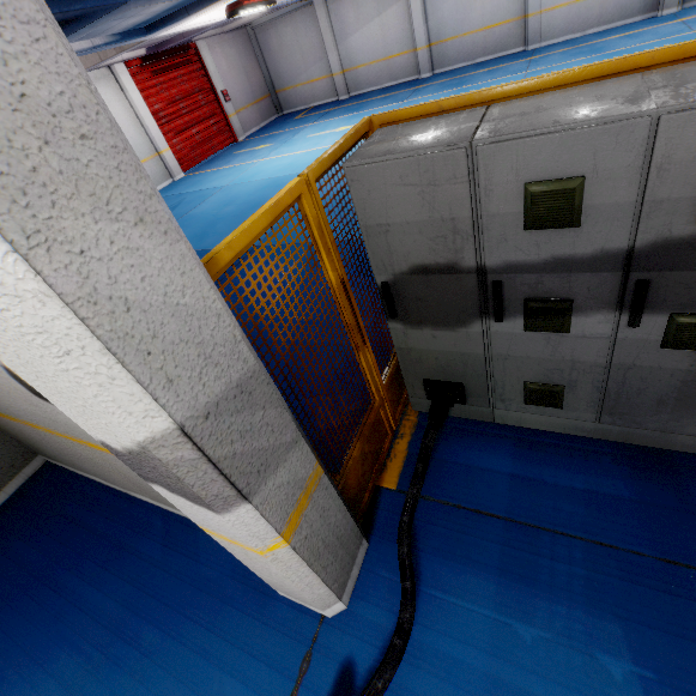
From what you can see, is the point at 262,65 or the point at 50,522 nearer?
the point at 50,522

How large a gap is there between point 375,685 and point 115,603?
6.85 ft

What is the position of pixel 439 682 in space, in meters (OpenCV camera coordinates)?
(0.49, 1.80, 2.13)

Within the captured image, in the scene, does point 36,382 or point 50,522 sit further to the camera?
point 50,522

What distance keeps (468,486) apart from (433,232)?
185cm

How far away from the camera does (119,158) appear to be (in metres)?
1.03

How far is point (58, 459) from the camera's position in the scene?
13.2 feet

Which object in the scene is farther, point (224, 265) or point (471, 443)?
point (471, 443)

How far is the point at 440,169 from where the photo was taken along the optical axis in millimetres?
1876

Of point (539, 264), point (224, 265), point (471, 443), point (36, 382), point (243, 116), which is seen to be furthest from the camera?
point (243, 116)

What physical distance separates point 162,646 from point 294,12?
21459mm

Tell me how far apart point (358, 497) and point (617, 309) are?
6.75 ft

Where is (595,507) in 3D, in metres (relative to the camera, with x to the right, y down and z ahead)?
(1.60, 1.02, 2.51)

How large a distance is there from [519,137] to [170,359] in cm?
171

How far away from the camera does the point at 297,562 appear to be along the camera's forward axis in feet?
6.56

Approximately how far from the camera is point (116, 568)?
3.19m

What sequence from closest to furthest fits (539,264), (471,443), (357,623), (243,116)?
(539,264)
(357,623)
(471,443)
(243,116)

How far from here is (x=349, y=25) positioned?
51.7 ft

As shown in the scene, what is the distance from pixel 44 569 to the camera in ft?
11.1

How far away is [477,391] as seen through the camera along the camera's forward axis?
292cm

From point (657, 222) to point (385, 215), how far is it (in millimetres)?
1278

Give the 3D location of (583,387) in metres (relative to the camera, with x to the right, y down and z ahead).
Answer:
(1.54, 0.25, 2.50)

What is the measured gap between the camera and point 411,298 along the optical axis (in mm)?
2536
